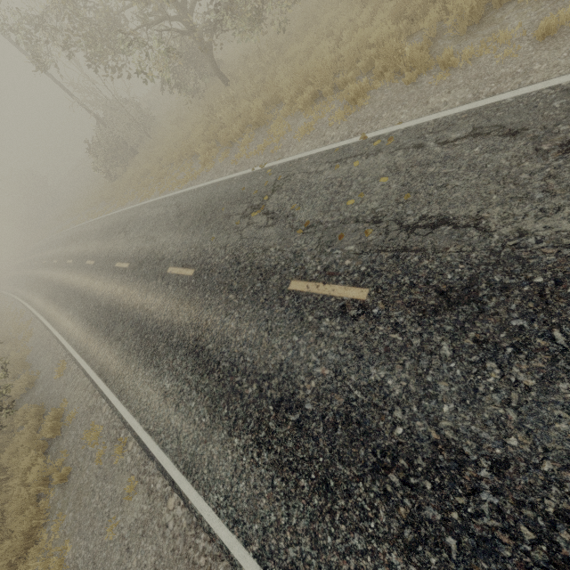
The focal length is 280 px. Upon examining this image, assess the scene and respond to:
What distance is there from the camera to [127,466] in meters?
5.87

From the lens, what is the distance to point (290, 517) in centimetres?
336

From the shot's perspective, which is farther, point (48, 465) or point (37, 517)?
point (48, 465)

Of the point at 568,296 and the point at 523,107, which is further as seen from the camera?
the point at 523,107

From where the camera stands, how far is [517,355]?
275 cm

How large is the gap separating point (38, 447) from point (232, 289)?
790 centimetres

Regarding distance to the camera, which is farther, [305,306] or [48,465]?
[48,465]

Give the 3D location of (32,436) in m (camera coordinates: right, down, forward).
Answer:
(-8.03, 4.83, 9.06)

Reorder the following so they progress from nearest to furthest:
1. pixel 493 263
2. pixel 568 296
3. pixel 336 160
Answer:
pixel 568 296 < pixel 493 263 < pixel 336 160

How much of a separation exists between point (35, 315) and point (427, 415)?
2255 centimetres

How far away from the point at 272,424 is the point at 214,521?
1.55 meters

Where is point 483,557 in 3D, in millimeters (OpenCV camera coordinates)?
(1609, 2210, 2314)

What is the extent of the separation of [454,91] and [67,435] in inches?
492

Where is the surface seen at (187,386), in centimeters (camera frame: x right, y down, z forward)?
(-190, 199, 555)

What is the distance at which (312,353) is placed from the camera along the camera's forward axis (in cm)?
415

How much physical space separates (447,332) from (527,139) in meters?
2.88

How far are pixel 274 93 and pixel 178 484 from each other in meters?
11.7

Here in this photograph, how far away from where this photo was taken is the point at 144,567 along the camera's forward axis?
4.48 m

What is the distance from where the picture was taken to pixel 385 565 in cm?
266

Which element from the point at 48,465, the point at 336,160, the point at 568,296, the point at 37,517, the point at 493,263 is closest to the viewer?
the point at 568,296

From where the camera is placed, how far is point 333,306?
430cm

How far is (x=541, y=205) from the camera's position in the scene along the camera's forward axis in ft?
10.7
